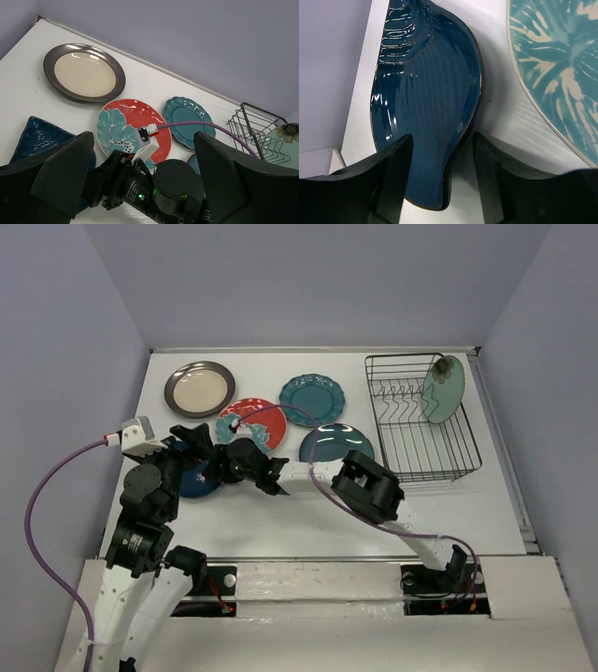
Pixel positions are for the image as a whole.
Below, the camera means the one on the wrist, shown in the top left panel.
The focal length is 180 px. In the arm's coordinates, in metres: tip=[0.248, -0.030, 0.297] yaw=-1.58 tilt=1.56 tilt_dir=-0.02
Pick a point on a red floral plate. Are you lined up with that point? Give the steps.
Red floral plate: pixel (116, 126)
Where the gripper would land if lowered straight down: (94, 194)
Offset right in the picture ≈ 0.039 m
Offset up in the picture ≈ 0.193 m
Picture right, in the arm's axes = (cos(yaw), sin(yaw)) = (cos(-1.58), sin(-1.58)) = (-0.009, -1.000)
Picture up, in the arm's axes = (-sin(yaw), cos(yaw)) = (1.000, -0.009)
Move = offset right · picture right + offset up · picture up = 0.039 · (-0.009, -1.000) + 0.193 · (1.000, -0.009) = (0.193, -0.041) m
New position = tip + move = (0.248, -0.030) + (0.193, -0.041) = (0.441, -0.071) m
Distance to move = √(0.193² + (-0.041)²) = 0.197 m
Lined up (within 0.02 m)? 0.197 ≥ 0.02, so no
